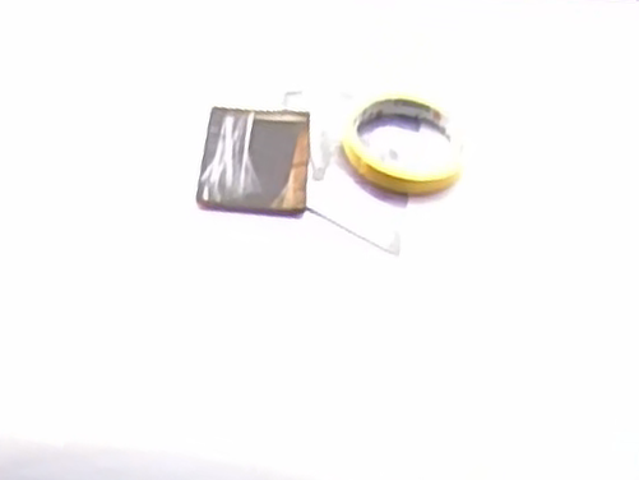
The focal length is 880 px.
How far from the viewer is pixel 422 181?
2.059 ft

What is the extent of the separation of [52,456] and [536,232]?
0.342 metres

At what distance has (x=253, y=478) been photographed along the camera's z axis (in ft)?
1.597

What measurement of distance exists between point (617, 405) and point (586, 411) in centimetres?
1.9

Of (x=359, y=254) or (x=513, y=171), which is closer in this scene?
(x=359, y=254)

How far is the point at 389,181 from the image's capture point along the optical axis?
0.624 metres

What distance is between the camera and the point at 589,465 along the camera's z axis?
1.685 ft

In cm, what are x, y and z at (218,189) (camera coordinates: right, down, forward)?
(-6.9, -3.5, 60.2)

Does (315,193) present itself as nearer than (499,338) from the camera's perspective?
No

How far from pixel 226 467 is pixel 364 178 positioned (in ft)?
0.775

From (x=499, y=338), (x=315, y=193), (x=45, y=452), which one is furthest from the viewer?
(x=315, y=193)

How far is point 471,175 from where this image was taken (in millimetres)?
649

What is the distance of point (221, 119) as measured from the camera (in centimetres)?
65.0

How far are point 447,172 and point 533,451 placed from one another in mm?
217

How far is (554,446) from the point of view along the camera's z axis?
0.521 meters

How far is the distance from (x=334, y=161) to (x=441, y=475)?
237 mm

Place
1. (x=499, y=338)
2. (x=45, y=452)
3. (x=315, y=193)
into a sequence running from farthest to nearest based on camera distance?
(x=315, y=193) → (x=499, y=338) → (x=45, y=452)

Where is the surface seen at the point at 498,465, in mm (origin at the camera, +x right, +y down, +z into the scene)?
(102, 129, 511)

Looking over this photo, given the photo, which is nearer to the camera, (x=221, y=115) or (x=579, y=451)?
(x=579, y=451)

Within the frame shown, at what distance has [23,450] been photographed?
0.477m

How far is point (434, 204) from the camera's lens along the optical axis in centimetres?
62.2

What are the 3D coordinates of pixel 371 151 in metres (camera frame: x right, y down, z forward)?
(0.038, -0.065, 0.649)
